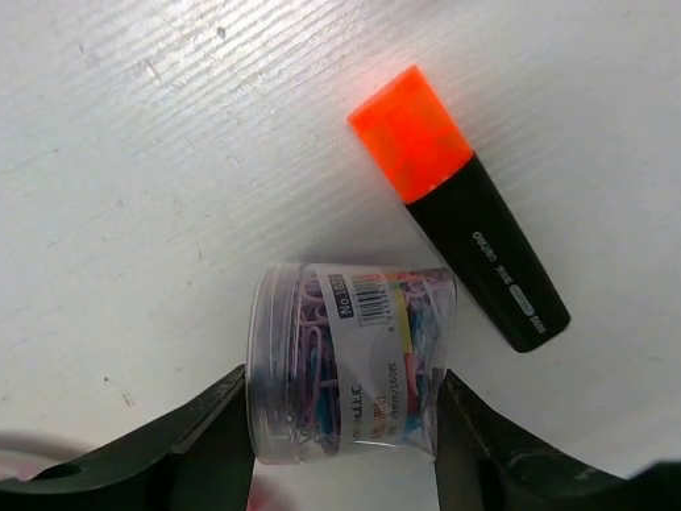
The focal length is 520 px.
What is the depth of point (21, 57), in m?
0.15
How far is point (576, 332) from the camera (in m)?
0.20
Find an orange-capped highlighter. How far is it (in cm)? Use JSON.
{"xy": [405, 125], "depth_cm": 15.3}
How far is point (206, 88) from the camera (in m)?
0.16
